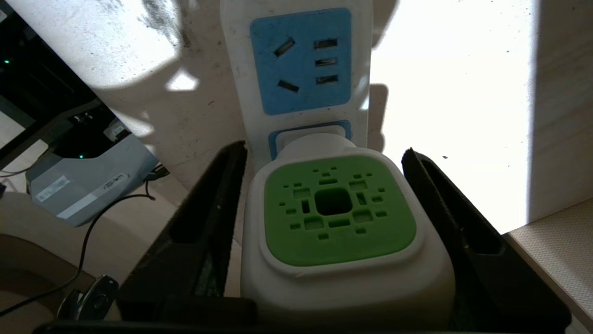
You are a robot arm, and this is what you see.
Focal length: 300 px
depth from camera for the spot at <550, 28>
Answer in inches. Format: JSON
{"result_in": 6.1}
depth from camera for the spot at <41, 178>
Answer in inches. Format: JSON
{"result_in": 25.9}
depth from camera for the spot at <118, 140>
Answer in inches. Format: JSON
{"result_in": 25.7}
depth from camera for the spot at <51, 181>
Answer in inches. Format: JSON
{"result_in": 26.2}
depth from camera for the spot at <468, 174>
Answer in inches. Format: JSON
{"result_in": 8.3}
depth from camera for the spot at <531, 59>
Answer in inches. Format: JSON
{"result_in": 6.4}
